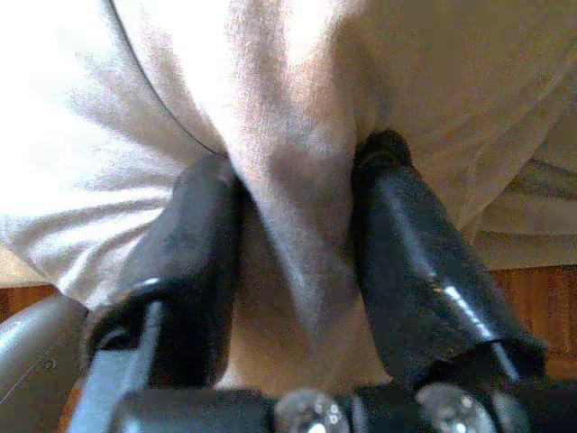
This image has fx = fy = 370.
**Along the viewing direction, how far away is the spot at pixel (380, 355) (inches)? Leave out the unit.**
2.6

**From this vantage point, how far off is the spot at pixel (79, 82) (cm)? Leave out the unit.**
8.4

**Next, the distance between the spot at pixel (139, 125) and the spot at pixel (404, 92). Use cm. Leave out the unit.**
6.0

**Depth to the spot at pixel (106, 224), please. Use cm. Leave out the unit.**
9.7

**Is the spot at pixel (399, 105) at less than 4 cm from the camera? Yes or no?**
no

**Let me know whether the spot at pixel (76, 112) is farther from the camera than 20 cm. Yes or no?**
no

